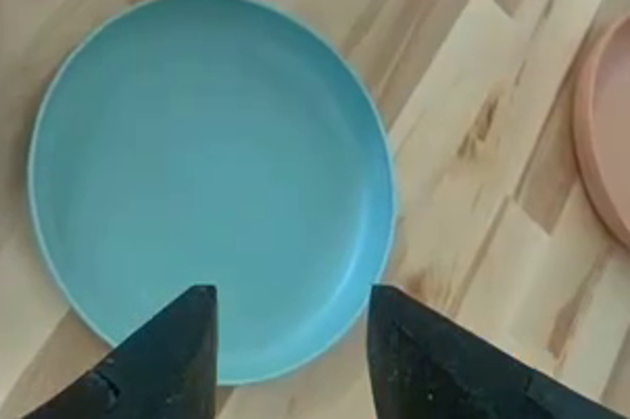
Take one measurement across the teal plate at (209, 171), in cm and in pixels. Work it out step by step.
Actual size ≈ 18.7 cm
Edges: (39, 119), (389, 247)
Size in pixels = √((389 − 39)² + (247 − 119)²) = 373 px
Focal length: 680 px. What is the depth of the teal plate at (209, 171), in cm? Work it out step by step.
Distance from the camera = focal length × actual size / size in pixels = 680 × 18.7 / 373 = 34.1 cm
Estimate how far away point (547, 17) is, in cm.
45.5
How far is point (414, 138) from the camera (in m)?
0.394
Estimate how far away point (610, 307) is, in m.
0.444
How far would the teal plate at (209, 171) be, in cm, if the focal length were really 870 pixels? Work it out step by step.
Distance from the camera = focal length × actual size / size in pixels = 870 × 18.7 / 373 = 43.6 cm
